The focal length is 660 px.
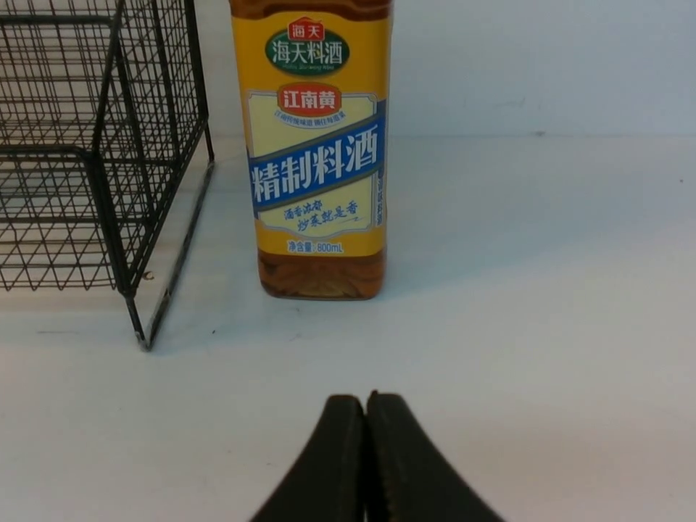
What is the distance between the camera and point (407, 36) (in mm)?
529

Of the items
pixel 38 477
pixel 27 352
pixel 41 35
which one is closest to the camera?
pixel 38 477

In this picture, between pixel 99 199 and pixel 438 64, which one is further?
pixel 438 64

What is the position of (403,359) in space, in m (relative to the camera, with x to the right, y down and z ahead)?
(0.030, 0.053, 0.350)

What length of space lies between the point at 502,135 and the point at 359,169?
10.94 inches

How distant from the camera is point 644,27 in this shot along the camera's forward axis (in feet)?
1.709

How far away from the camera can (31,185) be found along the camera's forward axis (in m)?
0.497

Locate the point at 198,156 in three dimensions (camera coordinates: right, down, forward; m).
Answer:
(-0.124, -0.086, 0.547)

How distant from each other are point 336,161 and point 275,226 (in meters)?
0.054

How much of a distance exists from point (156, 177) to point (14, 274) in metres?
0.107

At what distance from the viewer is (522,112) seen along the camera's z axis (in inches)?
22.28

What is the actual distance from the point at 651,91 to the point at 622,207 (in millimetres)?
137

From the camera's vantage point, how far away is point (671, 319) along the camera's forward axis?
376 millimetres

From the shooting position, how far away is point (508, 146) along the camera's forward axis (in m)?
0.561

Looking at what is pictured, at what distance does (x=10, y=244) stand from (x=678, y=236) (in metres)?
0.446

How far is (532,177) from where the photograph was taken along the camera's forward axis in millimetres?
514

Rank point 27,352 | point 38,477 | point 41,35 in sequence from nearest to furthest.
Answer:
1. point 38,477
2. point 27,352
3. point 41,35

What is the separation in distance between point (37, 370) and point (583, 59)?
459 mm

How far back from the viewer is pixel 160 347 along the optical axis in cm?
35.9

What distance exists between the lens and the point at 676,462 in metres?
0.296

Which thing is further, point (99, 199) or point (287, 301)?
point (287, 301)

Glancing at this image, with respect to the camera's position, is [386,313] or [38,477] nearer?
[38,477]

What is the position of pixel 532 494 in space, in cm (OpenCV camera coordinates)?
(7.9, 10.1, 28.3)
